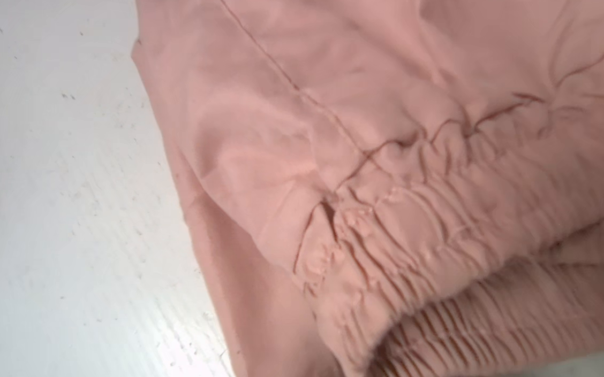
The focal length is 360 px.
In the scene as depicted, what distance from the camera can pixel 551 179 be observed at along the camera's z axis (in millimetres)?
90

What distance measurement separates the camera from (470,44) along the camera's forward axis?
124 mm

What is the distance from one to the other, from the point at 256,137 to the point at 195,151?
0.027 meters

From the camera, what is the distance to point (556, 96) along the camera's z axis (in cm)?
10.9

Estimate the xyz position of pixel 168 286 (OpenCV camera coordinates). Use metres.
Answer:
(-0.059, 0.041, 0.166)

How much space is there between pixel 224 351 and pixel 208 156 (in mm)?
75

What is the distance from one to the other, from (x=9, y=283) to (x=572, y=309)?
23.8cm

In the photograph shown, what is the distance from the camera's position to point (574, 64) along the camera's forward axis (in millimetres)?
111

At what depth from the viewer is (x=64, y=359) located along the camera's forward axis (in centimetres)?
16.5

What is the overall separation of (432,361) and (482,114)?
0.070m

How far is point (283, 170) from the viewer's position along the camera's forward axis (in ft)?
0.387

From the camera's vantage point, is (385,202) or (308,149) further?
(308,149)

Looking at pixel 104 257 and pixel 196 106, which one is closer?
pixel 196 106

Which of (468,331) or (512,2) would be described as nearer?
(468,331)

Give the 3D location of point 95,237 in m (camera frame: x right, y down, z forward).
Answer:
(-0.100, 0.023, 0.185)

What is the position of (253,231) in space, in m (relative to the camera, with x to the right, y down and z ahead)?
(-0.015, 0.013, 0.119)

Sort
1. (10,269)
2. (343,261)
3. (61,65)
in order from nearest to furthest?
1. (343,261)
2. (10,269)
3. (61,65)

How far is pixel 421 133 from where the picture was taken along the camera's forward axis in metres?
0.103

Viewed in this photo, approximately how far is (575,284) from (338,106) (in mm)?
89

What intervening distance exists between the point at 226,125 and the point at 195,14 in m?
0.060

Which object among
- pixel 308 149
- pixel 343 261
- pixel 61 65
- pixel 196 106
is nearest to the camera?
pixel 343 261

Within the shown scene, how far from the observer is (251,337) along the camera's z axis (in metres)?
0.130

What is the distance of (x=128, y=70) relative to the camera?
22.2 cm
